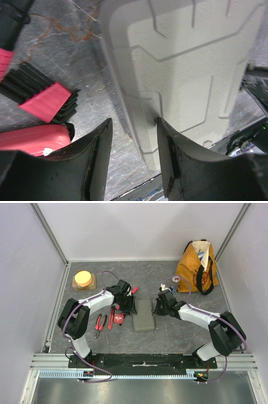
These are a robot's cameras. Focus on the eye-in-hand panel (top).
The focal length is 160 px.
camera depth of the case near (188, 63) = 12.5 centimetres.
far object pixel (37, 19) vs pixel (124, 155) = Pixel (124, 155).
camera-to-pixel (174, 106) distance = 14.7 centimetres.
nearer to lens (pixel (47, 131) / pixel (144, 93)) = Pixel (144, 93).
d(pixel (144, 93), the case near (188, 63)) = 4.1 centimetres.
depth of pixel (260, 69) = 16.4 centimetres.
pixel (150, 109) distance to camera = 13.4 centimetres.
